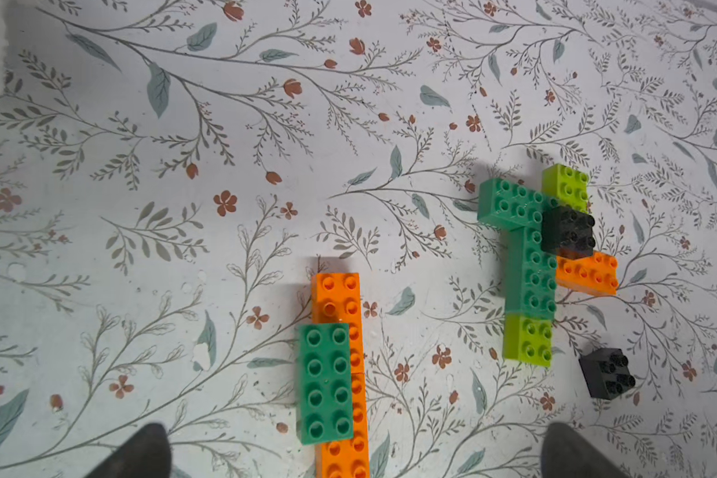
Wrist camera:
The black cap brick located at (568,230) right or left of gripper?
right
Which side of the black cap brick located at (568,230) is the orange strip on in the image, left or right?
left
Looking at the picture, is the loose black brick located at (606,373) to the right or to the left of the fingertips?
right
